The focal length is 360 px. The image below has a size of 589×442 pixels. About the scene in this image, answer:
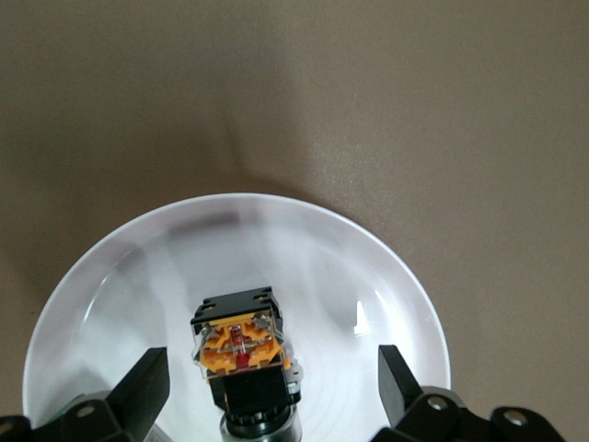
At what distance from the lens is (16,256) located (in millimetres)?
157

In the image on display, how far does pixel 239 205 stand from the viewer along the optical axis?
0.150 meters

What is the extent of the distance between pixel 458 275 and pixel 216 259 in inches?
4.58

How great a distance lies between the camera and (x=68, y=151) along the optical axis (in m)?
0.151

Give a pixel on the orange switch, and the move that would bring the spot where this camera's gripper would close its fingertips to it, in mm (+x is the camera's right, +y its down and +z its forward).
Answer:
(240, 354), offset (-12, -7, -22)

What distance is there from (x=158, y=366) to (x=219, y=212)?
6.6 cm

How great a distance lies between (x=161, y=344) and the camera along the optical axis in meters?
0.166

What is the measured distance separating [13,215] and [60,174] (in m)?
0.028

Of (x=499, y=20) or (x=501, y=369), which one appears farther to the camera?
(x=501, y=369)

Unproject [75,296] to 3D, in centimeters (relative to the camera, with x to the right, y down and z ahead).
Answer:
(-9.4, 3.2, 15.0)

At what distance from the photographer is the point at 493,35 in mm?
156

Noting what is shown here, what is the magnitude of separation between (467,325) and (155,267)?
15.3 cm

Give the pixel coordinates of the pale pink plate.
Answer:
[111, 303]

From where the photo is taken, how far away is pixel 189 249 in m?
0.159

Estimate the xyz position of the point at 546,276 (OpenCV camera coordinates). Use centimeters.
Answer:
(12.5, 2.7, 17.7)

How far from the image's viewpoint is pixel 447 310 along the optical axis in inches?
6.92

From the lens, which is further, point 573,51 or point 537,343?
point 537,343

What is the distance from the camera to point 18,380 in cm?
16.6
